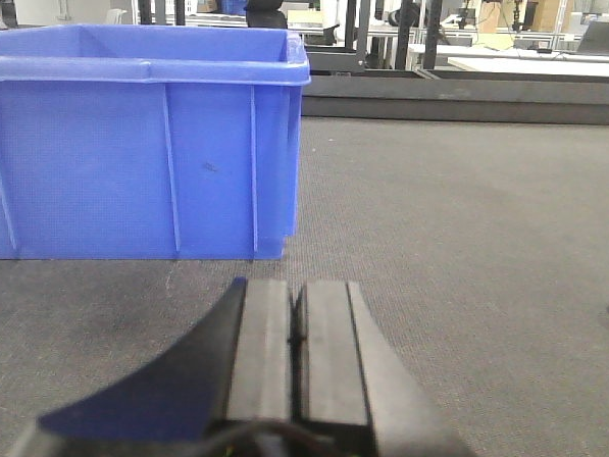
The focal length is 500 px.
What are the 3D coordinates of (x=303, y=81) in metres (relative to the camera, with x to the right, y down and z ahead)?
(-0.001, -0.110, 0.372)

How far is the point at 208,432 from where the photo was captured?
0.217ft

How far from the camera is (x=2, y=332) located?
0.335 meters

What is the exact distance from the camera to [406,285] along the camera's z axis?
1.397ft

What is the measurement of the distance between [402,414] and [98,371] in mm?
273

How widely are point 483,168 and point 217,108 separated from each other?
49.4 cm

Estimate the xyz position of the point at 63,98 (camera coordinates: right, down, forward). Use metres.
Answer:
(-0.177, -0.096, 0.360)

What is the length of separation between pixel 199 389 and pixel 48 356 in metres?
0.281

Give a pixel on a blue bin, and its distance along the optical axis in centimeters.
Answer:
(133, 147), 38.4 centimeters

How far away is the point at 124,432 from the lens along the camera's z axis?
0.227 feet

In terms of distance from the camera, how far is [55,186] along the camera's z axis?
39.3cm

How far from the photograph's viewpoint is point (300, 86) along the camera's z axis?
0.385 metres

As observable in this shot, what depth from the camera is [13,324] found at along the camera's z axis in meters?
0.343

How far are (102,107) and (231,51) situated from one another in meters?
0.456

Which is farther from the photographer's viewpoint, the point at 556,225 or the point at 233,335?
the point at 556,225

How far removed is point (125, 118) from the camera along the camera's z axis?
0.372m

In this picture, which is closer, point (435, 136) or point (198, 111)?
point (198, 111)

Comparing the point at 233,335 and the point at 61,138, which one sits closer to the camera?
the point at 233,335
